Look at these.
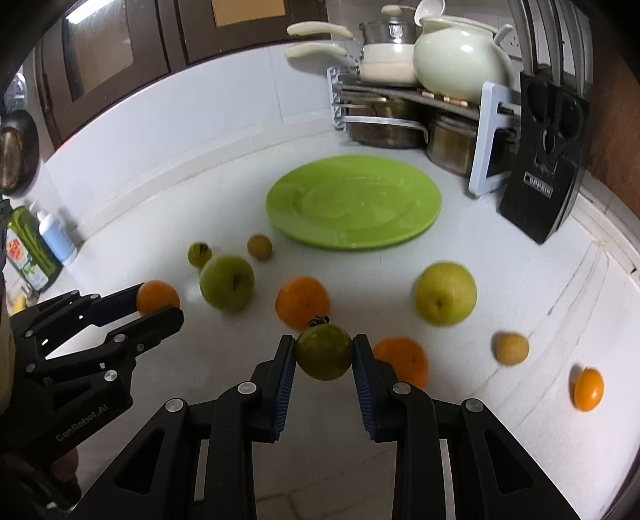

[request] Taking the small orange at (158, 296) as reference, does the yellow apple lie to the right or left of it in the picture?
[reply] right
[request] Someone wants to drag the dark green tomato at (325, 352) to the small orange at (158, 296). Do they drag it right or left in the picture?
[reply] left
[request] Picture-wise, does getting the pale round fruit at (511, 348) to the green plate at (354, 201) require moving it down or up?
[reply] up
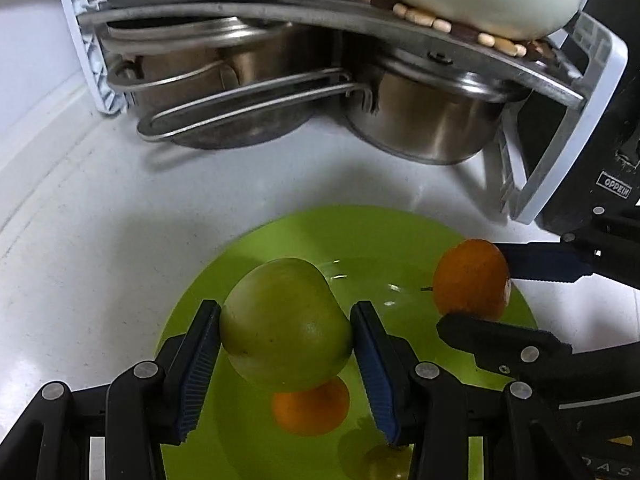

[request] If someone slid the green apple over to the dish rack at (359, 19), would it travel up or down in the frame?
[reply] up
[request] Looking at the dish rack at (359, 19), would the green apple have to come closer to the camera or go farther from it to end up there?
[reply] farther
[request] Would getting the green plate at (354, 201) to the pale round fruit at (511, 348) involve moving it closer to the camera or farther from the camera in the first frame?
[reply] closer
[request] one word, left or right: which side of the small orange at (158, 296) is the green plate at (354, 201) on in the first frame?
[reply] right
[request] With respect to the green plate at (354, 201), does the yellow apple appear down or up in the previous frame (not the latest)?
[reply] down
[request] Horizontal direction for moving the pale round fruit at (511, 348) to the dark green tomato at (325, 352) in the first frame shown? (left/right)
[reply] left
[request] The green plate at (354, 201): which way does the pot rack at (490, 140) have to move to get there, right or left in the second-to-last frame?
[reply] left
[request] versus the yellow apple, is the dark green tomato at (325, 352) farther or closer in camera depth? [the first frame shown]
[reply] closer
